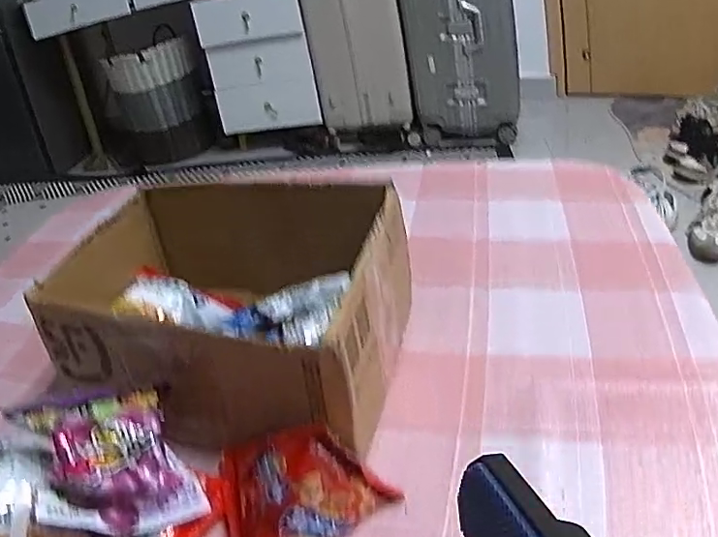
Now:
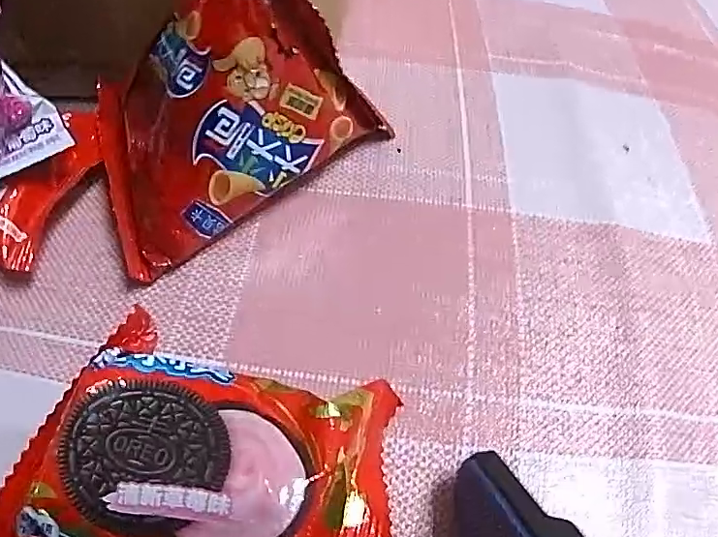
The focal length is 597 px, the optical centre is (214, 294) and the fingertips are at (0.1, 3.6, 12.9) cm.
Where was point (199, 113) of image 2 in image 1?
[282, 511]
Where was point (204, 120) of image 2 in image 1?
[285, 514]
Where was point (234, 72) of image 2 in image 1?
[303, 491]
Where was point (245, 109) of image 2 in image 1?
[309, 509]
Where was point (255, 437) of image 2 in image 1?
out of view
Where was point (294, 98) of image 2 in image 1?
[337, 498]
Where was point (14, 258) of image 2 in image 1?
out of view
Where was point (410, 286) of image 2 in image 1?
out of view
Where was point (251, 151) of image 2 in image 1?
[311, 527]
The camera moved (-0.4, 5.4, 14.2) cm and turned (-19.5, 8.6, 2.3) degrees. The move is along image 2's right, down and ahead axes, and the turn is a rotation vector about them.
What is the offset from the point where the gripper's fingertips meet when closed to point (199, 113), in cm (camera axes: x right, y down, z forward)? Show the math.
Match in image 1: (282, 511)
Lens distortion: too large to triangulate
Estimated depth ≈ 15.1 cm
Right of the camera = (x - centre x) · depth / focal length = (199 - 214) · 15.1 / 597 = -0.4 cm
Down from the camera = (y - centre y) · depth / focal length = (113 - 294) · 15.1 / 597 = -4.6 cm
From the fingertips = (right, down, depth) - fingertips = (-0.4, -4.6, 15.1) - (0.1, 3.6, 12.9) = (-0.5, -8.2, 2.2) cm
Between the fingers? no
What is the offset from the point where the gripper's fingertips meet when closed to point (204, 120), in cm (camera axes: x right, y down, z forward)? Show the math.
Match in image 1: (285, 514)
Lens distortion: too large to triangulate
Estimated depth ≈ 15.2 cm
Right of the camera ≈ -0.3 cm
Down from the camera ≈ -4.6 cm
From the fingertips = (right, down, depth) - fingertips = (-0.3, -4.6, 15.2) - (0.1, 3.6, 12.9) = (-0.4, -8.2, 2.3) cm
Between the fingers? no
